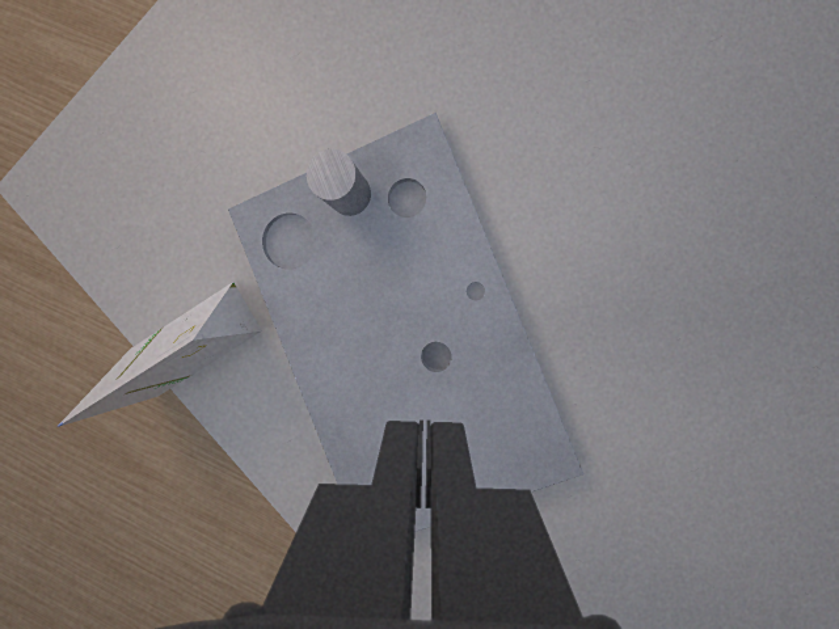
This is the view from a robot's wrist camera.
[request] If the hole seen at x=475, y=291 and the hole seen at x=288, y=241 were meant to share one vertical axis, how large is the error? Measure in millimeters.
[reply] 100 mm
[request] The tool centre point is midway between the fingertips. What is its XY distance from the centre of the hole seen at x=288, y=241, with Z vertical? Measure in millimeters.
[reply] 108 mm
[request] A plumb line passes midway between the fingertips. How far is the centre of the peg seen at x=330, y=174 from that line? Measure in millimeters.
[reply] 108 mm
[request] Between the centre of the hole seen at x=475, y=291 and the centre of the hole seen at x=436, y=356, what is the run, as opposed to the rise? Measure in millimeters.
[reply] 39 mm
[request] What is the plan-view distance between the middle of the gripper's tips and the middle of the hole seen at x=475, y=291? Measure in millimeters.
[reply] 52 mm
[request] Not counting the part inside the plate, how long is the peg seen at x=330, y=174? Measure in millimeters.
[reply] 29 mm
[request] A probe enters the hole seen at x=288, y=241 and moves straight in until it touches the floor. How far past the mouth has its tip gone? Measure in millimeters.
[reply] 4 mm
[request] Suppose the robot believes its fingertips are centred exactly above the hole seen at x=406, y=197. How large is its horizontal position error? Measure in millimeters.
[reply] 96 mm
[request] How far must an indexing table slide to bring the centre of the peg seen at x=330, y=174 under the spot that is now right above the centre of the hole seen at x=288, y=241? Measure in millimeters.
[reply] 40 mm
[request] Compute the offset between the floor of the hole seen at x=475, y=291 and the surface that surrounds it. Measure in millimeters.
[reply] 3 mm
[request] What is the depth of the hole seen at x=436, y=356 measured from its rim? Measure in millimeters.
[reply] 8 mm
